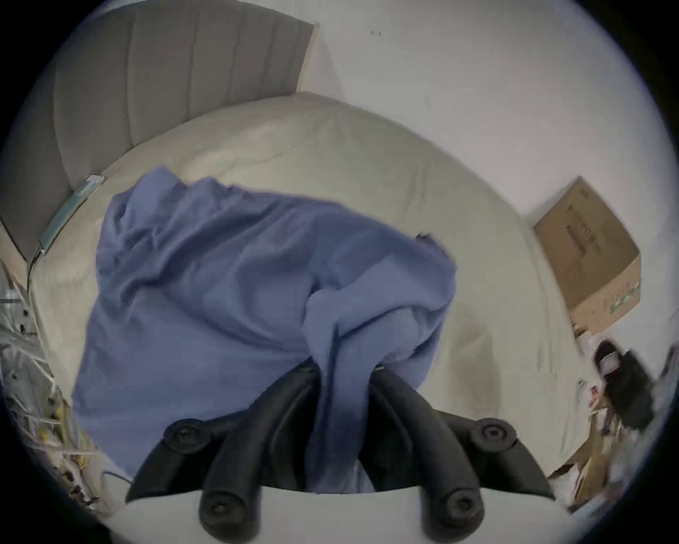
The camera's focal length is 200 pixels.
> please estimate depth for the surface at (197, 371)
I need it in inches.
3.9 inches
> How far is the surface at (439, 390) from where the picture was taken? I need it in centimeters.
15.8 centimeters
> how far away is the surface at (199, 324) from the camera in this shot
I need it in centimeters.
11.6 centimeters
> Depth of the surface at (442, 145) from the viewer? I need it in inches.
29.5 inches
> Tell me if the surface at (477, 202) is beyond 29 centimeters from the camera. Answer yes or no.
yes
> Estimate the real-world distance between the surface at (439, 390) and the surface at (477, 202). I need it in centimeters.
55.8 centimeters
